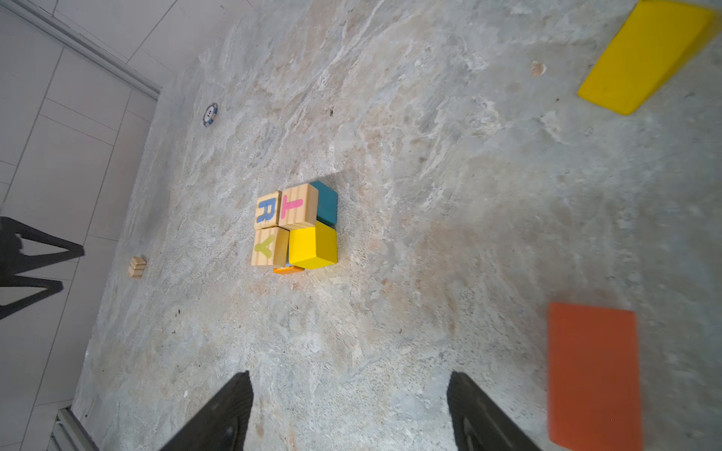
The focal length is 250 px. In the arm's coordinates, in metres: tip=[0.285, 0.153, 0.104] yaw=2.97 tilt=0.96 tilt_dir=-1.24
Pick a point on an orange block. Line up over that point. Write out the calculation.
Orange block: pixel (595, 397)
Going straight down, the gripper lands at: (424, 365)
Offset right in the picture ≈ 0.079 m
Offset up in the picture ≈ -0.008 m
Picture right, in the arm's axes = (cos(yaw), sin(yaw)) = (cos(2.97), sin(2.97)) = (-0.985, 0.171)
Picture up, in the arm's axes = (-sin(yaw), cos(yaw)) = (-0.171, -0.985)
Move = offset right × picture right + offset up × picture up = 0.079 × (-0.985, 0.171) + (-0.008) × (-0.171, -0.985) = (-0.076, 0.021) m
Goal = tip + move = (0.285, 0.153) + (-0.076, 0.021) = (0.209, 0.174) m
Length of the move = √((-0.076)² + 0.021²) = 0.079 m
Already lined up (within 0.02 m)? 0.079 ≥ 0.02, so no
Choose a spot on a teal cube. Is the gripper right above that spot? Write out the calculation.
Teal cube: pixel (327, 213)
Going straight down, the gripper lands at: (424, 365)
Offset right in the picture ≈ -0.068 m
Offset up in the picture ≈ 0.112 m
Picture right, in the arm's axes = (cos(yaw), sin(yaw)) = (cos(2.97), sin(2.97)) = (-0.985, 0.171)
Picture up, in the arm's axes = (-sin(yaw), cos(yaw)) = (-0.171, -0.985)
Move = offset right × picture right + offset up × picture up = -0.068 × (-0.985, 0.171) + 0.112 × (-0.171, -0.985) = (0.048, -0.122) m
Goal = tip + move = (0.285, 0.153) + (0.048, -0.122) = (0.333, 0.031) m
Length of the move = √(0.048² + (-0.122)²) = 0.131 m
Lined up (within 0.02 m)? 0.131 ≥ 0.02, so no
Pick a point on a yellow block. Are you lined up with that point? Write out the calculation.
Yellow block: pixel (312, 241)
Going straight down, the gripper lands at: (424, 365)
Offset right in the picture ≈ -0.071 m
Offset up in the picture ≈ 0.084 m
Picture right, in the arm's axes = (cos(yaw), sin(yaw)) = (cos(2.97), sin(2.97)) = (-0.985, 0.171)
Picture up, in the arm's axes = (-sin(yaw), cos(yaw)) = (-0.171, -0.985)
Move = offset right × picture right + offset up × picture up = -0.071 × (-0.985, 0.171) + 0.084 × (-0.171, -0.985) = (0.056, -0.095) m
Goal = tip + move = (0.285, 0.153) + (0.056, -0.095) = (0.341, 0.058) m
Length of the move = √(0.056² + (-0.095)²) = 0.110 m
Lined up (within 0.02 m)? 0.110 ≥ 0.02, so no
